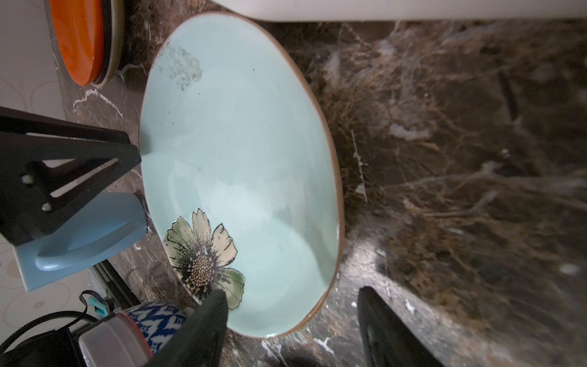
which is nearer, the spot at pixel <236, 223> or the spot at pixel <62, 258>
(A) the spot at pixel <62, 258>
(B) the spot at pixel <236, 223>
(B) the spot at pixel <236, 223>
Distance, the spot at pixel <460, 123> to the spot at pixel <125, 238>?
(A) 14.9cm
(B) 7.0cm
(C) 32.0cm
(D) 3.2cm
(C) 32.0cm
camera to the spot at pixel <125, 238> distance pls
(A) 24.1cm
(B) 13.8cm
(A) 24.1cm
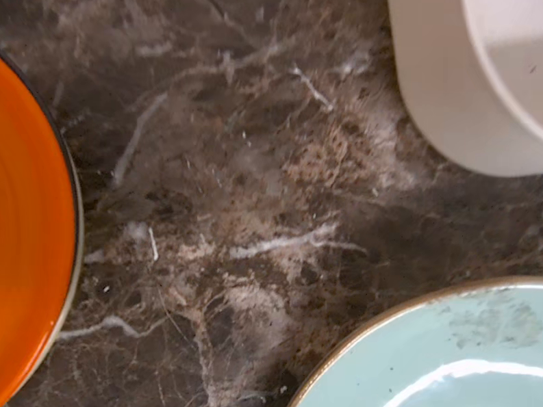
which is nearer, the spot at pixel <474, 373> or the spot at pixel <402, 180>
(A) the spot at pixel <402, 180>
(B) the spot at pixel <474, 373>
(B) the spot at pixel <474, 373>
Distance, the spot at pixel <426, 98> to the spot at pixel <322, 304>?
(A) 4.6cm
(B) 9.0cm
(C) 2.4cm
(B) 9.0cm
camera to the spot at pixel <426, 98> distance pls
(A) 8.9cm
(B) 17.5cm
(B) 17.5cm
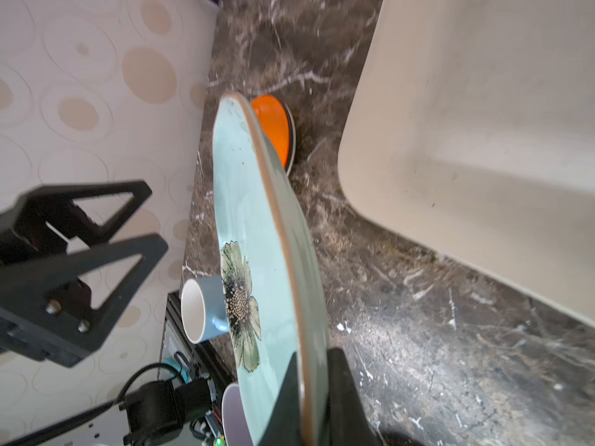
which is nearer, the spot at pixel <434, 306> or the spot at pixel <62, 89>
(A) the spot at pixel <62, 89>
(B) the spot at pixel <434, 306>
(B) the spot at pixel <434, 306>
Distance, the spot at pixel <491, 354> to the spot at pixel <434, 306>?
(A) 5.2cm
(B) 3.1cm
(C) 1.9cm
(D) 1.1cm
(A) 5.2cm
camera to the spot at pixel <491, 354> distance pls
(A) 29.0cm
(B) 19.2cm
(B) 19.2cm
